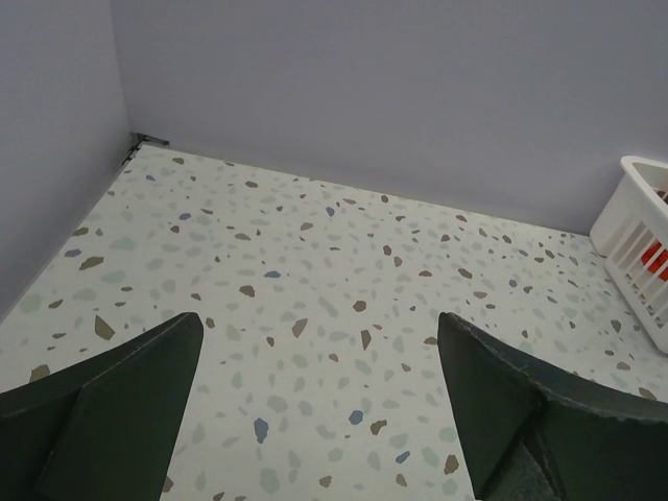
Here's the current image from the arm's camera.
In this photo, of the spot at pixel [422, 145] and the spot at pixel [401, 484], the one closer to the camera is the spot at pixel [401, 484].
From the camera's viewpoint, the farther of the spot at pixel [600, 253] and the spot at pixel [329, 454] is the spot at pixel [600, 253].
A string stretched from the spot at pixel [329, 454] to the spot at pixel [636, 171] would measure 23.0 inches.
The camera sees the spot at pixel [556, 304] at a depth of 21.8 inches.
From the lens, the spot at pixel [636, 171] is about 23.2 inches away.
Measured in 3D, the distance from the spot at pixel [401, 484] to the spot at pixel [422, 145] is 18.5 inches.
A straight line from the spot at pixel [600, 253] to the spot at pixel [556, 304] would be 7.2 inches long.
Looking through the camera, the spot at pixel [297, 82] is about 22.7 inches away.
